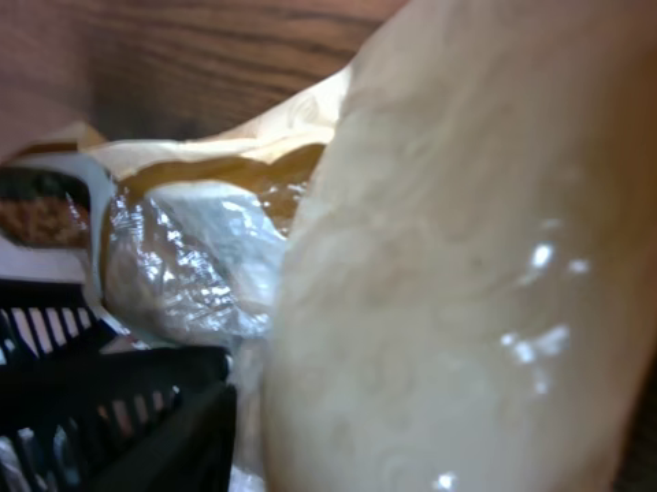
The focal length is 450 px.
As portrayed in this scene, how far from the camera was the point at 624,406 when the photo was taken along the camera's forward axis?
6.8 cm

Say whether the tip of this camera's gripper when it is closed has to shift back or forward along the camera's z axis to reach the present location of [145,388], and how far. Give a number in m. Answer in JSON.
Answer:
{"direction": "forward", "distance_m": 0.025}

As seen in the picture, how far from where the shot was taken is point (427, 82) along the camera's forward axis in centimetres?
6.7

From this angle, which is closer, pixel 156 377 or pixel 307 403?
pixel 307 403

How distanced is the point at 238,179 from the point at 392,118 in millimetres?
36

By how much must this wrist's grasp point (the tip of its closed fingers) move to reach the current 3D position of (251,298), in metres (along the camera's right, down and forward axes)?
(-0.021, -0.023, 0.006)

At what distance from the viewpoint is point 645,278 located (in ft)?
0.193

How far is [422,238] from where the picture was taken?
70 millimetres

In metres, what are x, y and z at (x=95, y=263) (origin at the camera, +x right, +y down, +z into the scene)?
(-0.064, 0.005, 0.123)

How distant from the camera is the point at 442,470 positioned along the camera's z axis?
78 millimetres

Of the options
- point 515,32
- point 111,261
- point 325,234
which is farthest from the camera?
point 111,261

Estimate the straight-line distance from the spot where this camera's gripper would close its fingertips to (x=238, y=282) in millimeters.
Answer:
36

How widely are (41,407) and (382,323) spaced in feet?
0.257

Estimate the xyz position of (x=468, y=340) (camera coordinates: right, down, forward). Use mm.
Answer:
(22, 15, 68)

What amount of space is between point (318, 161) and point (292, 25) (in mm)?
31

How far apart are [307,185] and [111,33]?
0.344 feet

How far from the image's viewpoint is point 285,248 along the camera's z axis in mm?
91

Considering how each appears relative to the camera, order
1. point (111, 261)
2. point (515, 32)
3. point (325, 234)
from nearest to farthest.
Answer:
point (515, 32)
point (325, 234)
point (111, 261)

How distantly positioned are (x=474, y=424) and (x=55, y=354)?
161mm

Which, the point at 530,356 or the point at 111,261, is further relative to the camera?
the point at 111,261

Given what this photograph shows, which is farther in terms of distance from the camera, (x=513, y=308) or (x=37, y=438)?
(x=37, y=438)

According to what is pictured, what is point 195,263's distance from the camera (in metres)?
0.107

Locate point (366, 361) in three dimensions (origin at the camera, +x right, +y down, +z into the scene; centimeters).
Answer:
(0.7, 2.1, 7.9)

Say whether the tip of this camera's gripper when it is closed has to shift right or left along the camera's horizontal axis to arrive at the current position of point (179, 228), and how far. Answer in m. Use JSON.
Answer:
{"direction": "left", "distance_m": 0.038}

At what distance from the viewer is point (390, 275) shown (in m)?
0.074

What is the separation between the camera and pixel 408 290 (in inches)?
2.84

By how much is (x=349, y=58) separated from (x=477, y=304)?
0.052 m
